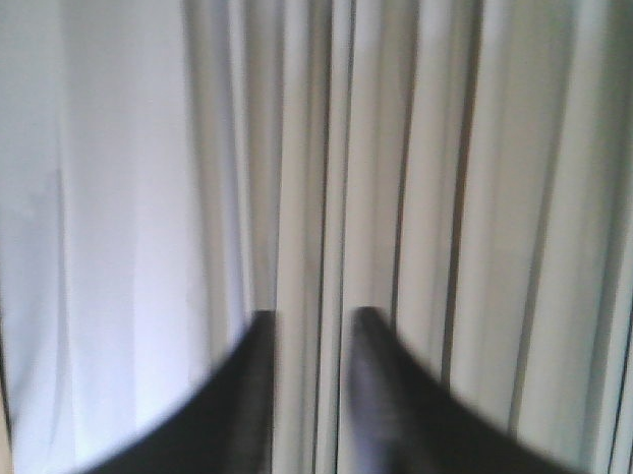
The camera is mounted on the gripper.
In this photo, of the point at x=620, y=389 and the point at x=384, y=453, the one closer to the camera is the point at x=384, y=453.
In this photo, of the point at x=45, y=397 and the point at x=435, y=13, the one closer to the camera is the point at x=435, y=13.
The range from the camera to the point at x=422, y=253 is 38 in.
The range from the camera to the point at x=47, y=128 is 37 in.
The estimated depth of the point at x=516, y=250 from the camera is 38 in.
